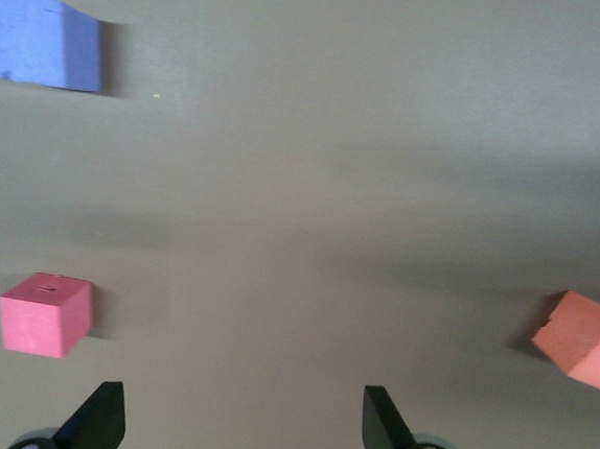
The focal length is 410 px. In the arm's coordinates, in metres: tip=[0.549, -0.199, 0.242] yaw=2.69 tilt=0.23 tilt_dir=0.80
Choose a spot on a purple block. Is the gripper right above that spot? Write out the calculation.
Purple block: at (42, 42)
Where the gripper would land: (277, 242)
Offset right in the image ≈ -0.170 m
Offset up in the image ≈ 0.174 m
Image right, in the arm's axes = (cos(yaw), sin(yaw)) = (cos(2.69), sin(2.69)) = (-0.900, 0.436)
Image up, in the arm's axes = (-sin(yaw), cos(yaw)) = (-0.436, -0.900)
Move = offset right × image right + offset up × image up = -0.170 × (-0.900, 0.436) + 0.174 × (-0.436, -0.900) = (0.077, -0.231) m
New position = tip + move = (0.549, -0.199) + (0.077, -0.231) = (0.626, -0.430) m
Length of the move = √(0.077² + (-0.231)²) = 0.243 m
Lined up (within 0.02 m)? 0.243 ≥ 0.02, so no
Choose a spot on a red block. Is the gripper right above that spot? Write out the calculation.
Red block: at (47, 310)
Where the gripper would land: (277, 242)
Offset right in the image ≈ -0.215 m
Offset up in the image ≈ -0.051 m
Image right, in the arm's axes = (cos(yaw), sin(yaw)) = (cos(2.69), sin(2.69)) = (-0.900, 0.436)
Image up, in the arm's axes = (-sin(yaw), cos(yaw)) = (-0.436, -0.900)
Move = offset right × image right + offset up × image up = -0.215 × (-0.900, 0.436) + (-0.051) × (-0.436, -0.900) = (0.216, -0.048) m
New position = tip + move = (0.549, -0.199) + (0.216, -0.048) = (0.765, -0.247) m
Length of the move = √(0.216² + (-0.048)²) = 0.221 m
Lined up (within 0.02 m)? 0.221 ≥ 0.02, so no
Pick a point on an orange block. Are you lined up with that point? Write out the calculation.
Orange block: at (570, 338)
Where the gripper would land: (277, 242)
Offset right in the image ≈ 0.274 m
Offset up in the image ≈ -0.085 m
Image right, in the arm's axes = (cos(yaw), sin(yaw)) = (cos(2.69), sin(2.69)) = (-0.900, 0.436)
Image up, in the arm's axes = (-sin(yaw), cos(yaw)) = (-0.436, -0.900)
Move = offset right × image right + offset up × image up = 0.274 × (-0.900, 0.436) + (-0.085) × (-0.436, -0.900) = (-0.210, 0.196) m
New position = tip + move = (0.549, -0.199) + (-0.210, 0.196) = (0.339, -0.003) m
Length of the move = √((-0.210)² + 0.196²) = 0.287 m
Lined up (within 0.02 m)? 0.287 ≥ 0.02, so no
